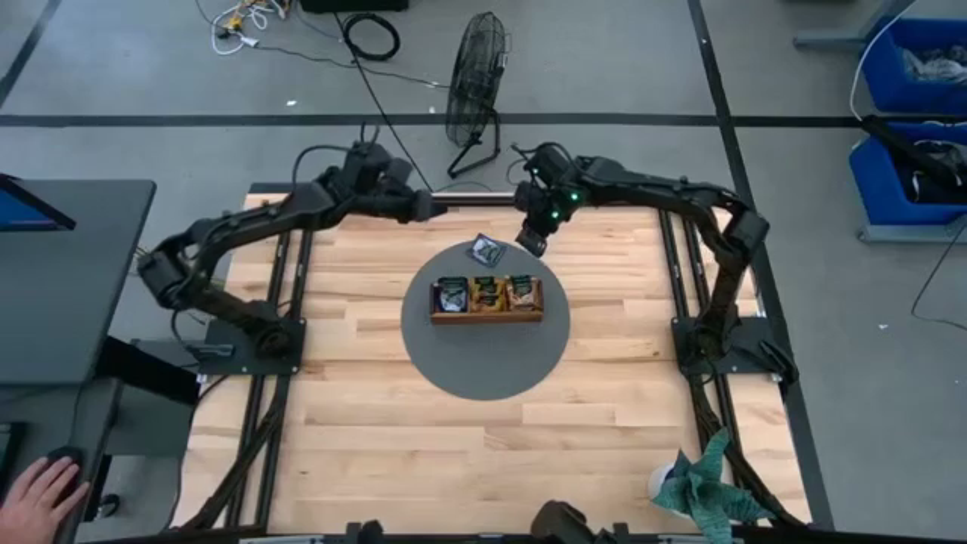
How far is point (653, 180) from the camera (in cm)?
76.9
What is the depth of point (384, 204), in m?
0.867
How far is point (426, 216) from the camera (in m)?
0.843
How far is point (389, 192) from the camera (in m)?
0.875
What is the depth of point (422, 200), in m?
0.834
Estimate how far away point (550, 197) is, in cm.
92.4
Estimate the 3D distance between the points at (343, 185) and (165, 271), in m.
0.290
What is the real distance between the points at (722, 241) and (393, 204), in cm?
54.8
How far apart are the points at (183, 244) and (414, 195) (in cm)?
36.2
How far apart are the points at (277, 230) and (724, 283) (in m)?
0.733
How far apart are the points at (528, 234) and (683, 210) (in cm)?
28.5
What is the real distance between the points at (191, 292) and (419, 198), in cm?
37.5
